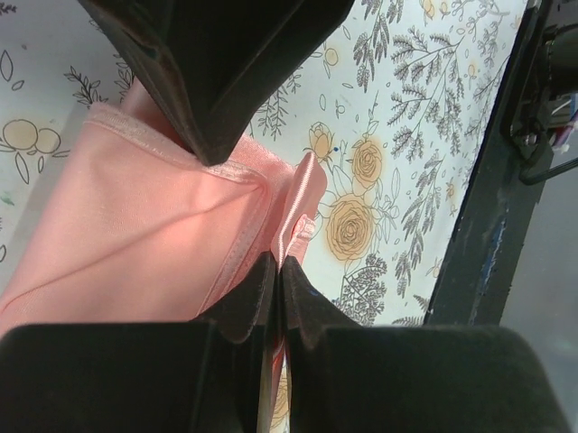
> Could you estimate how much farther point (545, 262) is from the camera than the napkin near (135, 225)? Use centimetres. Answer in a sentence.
Point (545, 262) is farther by 27.0cm.
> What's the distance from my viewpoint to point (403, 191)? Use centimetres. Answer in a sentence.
I'd estimate 24.0cm.
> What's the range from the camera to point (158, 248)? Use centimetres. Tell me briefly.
Depth: 14.1cm.
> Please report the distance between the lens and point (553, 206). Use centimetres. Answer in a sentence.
The camera is 40.0cm from point (553, 206).
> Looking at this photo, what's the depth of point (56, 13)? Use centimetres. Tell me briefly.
12.1cm.
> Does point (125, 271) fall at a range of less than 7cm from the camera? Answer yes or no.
no
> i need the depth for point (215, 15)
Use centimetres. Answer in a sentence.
I'd say 8.1cm.
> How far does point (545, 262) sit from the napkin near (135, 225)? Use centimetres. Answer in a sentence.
They're about 45.3cm apart.
